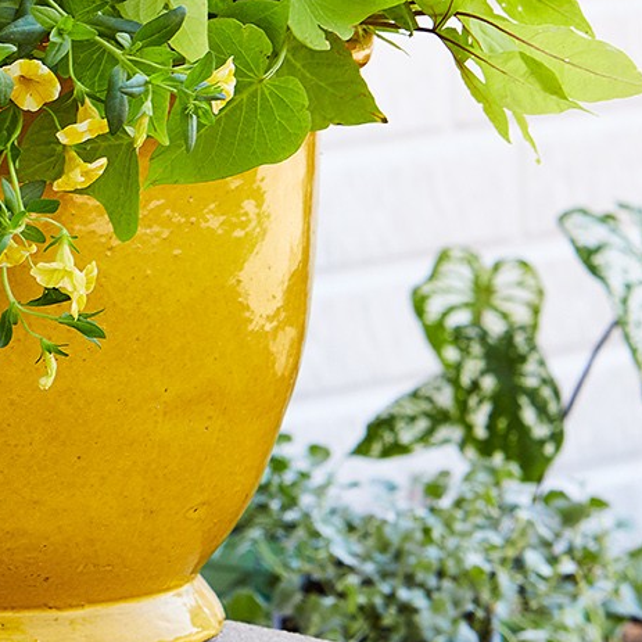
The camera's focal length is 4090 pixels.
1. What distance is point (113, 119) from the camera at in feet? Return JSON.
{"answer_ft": 6.9}
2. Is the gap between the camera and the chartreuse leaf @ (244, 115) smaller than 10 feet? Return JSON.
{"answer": true}
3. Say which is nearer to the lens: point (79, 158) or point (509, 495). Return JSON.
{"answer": "point (79, 158)"}
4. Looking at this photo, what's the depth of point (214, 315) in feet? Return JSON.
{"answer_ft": 7.3}
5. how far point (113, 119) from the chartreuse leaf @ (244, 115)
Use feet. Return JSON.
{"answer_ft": 0.4}
